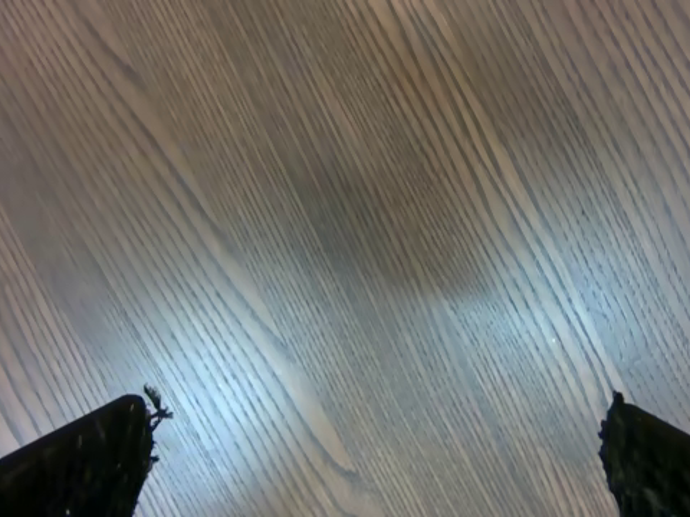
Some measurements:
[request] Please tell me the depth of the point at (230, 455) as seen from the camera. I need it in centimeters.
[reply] Depth: 29.9 centimeters.
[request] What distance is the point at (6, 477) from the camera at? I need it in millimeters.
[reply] It's roughly 65 millimeters from the lens.
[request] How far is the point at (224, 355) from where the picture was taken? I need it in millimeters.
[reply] 291 millimeters from the camera.
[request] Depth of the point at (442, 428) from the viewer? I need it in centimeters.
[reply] Around 27.0 centimeters.
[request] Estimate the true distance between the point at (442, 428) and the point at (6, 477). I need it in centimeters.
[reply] Somewhere around 24.0 centimeters.
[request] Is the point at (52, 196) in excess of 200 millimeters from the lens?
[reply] Yes.
